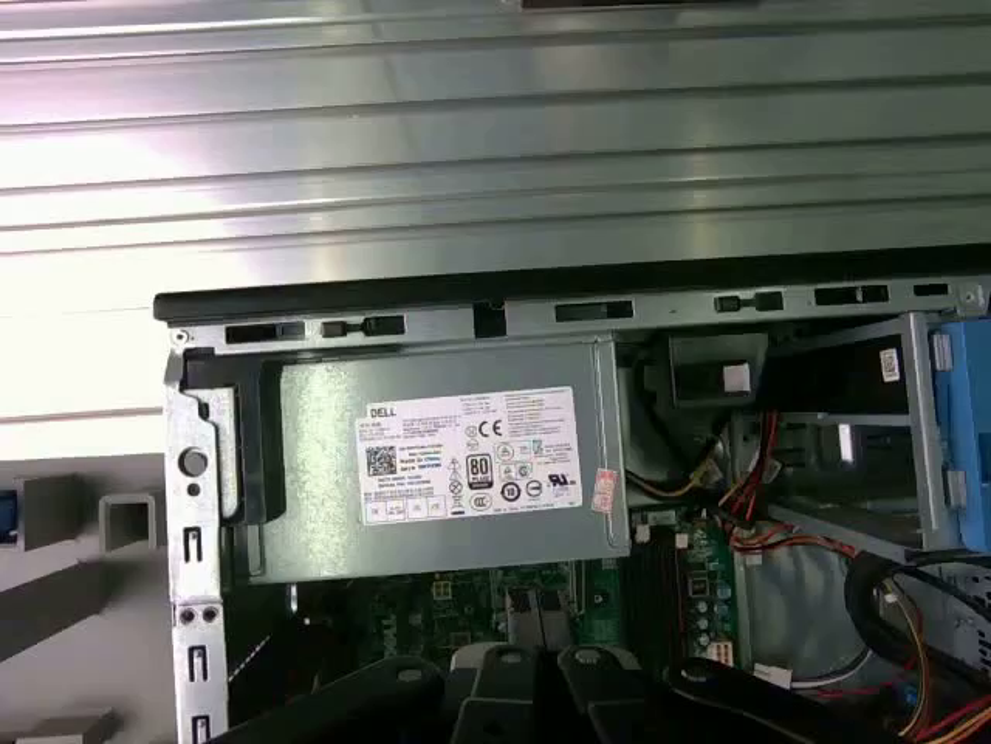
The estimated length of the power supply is 12 centimeters.
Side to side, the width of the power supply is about 8 centimeters.
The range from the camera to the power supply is 22 centimeters.
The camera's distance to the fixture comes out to 33 centimeters.
